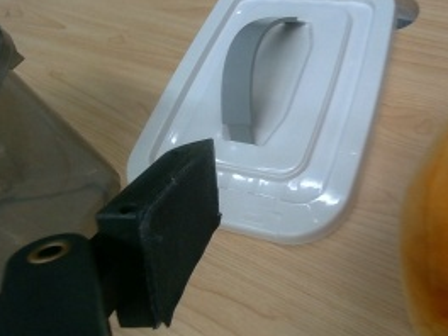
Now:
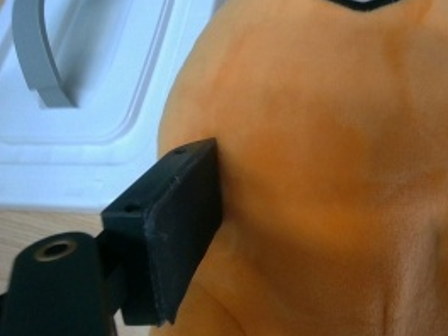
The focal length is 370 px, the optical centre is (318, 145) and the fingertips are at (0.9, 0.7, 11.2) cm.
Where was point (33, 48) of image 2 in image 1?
[237, 91]
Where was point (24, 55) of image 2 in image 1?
[228, 95]
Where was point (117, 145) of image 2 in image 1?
[291, 184]
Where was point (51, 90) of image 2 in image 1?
[238, 127]
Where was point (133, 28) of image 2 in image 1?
[305, 83]
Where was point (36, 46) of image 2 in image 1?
[241, 90]
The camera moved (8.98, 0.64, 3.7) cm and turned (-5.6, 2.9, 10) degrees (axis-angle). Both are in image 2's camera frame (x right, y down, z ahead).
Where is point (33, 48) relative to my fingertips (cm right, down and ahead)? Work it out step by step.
In image 1: (237, 91)
Lens distortion: small
With the camera's turn undone = (237, 91) rotated by (5.6, -2.9, -10) degrees = (204, 70)
Disparity in x = 204 − 33 = 171 px
Pixels from centre = 204 − 318 = -114 px
Depth = (focal length × move right − pixels from centre × move ahead) / disparity = (370 × 8.98 − (-114) × 3.7) / 171 = (3322.6 − (-421.8)) / 171 = 3744.4 / 171 = 21.9 cm
Right of the camera ≈ -17.1 cm
Down from the camera ≈ -5.8 cm
From the fingertips = (right, down, depth) − fingertips = (-17.1, -5.8, 21.9) − (0.9, 0.7, 11.2) = (-18.0, -6.5, 10.7) cm
Would the fingertips close on that exact spot? no
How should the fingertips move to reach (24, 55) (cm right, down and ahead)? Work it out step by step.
In image 1: (228, 95)
Lens distortion: small
With the camera's turn undone = (228, 95) rotated by (5.6, -2.9, -10) degrees = (196, 75)
Disparity in x = 196 − 24 = 172 px
Pixels from centre = 196 − 318 = -122 px
Depth = (focal length × move right − pixels from centre × move ahead) / disparity = (370 × 8.98 − (-122) × 3.7) / 172 = (3322.6 − (-451.4)) / 172 = 3774 / 172 = 21.9 cm
Right of the camera ≈ -17.6 cm
Down from the camera ≈ -5.4 cm
From the fingertips = (right, down, depth) − fingertips = (-17.6, -5.4, 21.9) − (0.9, 0.7, 11.2) = (-18.5, -6.1, 10.7) cm
Would the fingertips close on that exact spot? no
